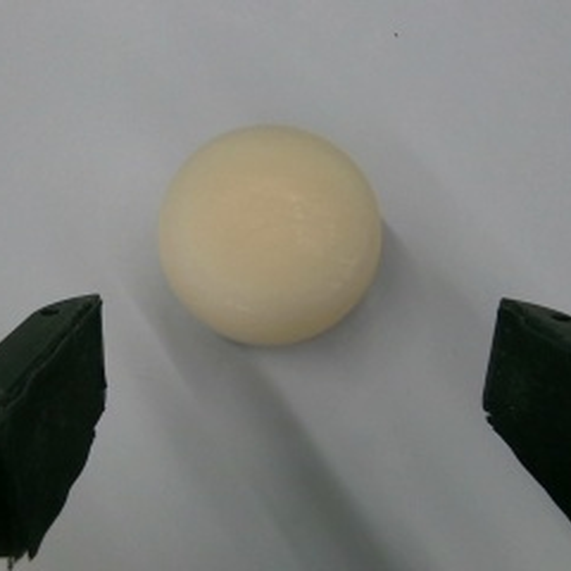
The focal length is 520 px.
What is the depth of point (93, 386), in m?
0.087
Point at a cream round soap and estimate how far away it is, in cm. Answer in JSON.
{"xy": [272, 220], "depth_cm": 14.3}
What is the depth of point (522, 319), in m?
0.086
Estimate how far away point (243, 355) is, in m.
0.168
